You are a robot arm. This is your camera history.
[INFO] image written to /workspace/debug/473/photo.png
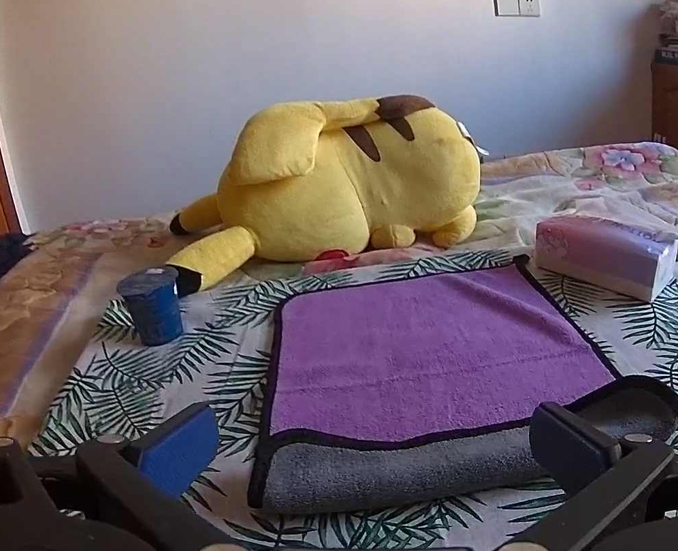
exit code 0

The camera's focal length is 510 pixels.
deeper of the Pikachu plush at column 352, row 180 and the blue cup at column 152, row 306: the Pikachu plush
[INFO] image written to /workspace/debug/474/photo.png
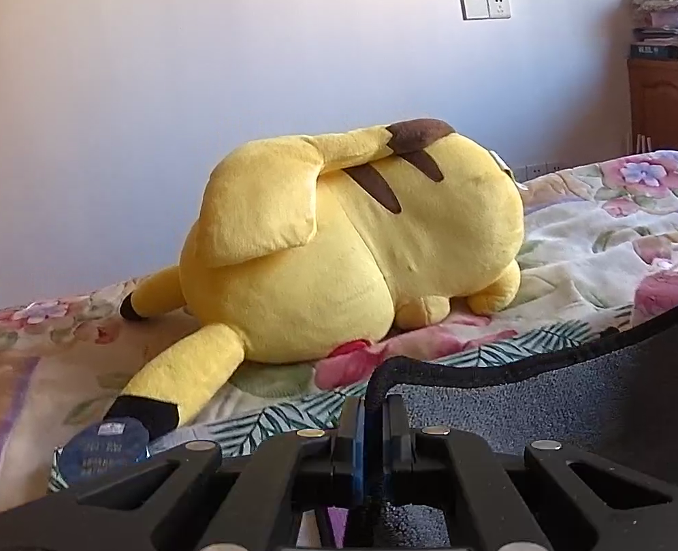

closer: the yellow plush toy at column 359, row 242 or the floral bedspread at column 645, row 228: the yellow plush toy
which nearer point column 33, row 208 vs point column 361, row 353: point column 361, row 353
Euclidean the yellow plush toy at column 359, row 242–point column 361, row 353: 4 in
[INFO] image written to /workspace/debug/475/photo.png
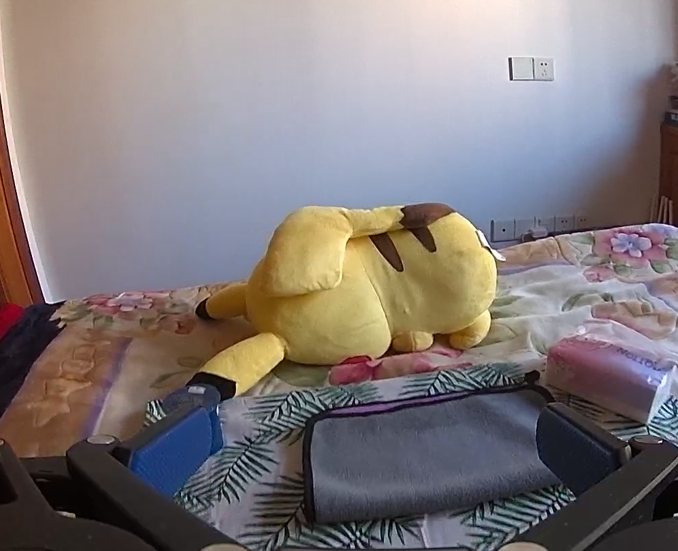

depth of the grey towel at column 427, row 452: 19 in
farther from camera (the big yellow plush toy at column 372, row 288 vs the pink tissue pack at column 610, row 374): the big yellow plush toy
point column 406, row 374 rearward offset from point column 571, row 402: 5 in
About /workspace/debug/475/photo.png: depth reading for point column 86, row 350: 29 in
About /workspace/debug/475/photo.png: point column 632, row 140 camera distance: 64 in
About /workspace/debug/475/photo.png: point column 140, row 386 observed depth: 27 in
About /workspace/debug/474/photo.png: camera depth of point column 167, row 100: 52 in
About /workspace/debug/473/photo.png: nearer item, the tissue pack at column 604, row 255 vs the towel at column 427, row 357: the towel
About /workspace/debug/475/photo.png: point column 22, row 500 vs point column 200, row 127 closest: point column 22, row 500
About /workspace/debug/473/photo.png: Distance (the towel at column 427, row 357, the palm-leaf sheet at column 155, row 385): 9 in
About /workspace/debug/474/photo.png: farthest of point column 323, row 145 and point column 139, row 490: point column 323, row 145
